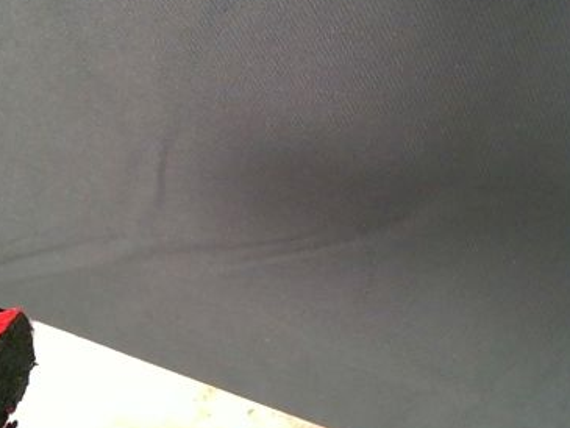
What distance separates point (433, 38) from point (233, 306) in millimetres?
119

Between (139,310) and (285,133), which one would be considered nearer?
(285,133)

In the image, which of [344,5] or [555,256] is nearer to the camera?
[344,5]

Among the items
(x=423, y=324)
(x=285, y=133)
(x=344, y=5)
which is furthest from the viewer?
(x=423, y=324)

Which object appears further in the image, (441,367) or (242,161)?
(441,367)

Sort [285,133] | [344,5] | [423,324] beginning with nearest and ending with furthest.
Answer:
[344,5]
[285,133]
[423,324]

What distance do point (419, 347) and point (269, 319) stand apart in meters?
0.057

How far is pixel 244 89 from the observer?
17.3cm

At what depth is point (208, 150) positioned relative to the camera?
0.186 m

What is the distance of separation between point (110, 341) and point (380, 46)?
6.17 inches

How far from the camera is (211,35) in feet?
0.539

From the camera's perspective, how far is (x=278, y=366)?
24.1 cm

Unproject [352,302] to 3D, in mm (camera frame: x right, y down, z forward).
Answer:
(24, 31, 218)

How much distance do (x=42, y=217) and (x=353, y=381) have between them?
0.134 metres

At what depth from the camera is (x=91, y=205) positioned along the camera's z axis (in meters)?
0.202

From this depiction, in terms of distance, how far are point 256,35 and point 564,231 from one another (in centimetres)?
11.4

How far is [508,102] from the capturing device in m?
0.168

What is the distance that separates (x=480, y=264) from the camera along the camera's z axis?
7.99 inches

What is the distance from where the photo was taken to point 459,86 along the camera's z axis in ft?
0.548

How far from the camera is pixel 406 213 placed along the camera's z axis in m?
0.193

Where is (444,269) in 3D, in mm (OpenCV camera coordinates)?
(54, 19, 205)

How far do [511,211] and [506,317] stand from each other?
46mm

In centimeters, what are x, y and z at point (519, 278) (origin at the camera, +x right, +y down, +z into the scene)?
(7.9, 2.2, 20.5)
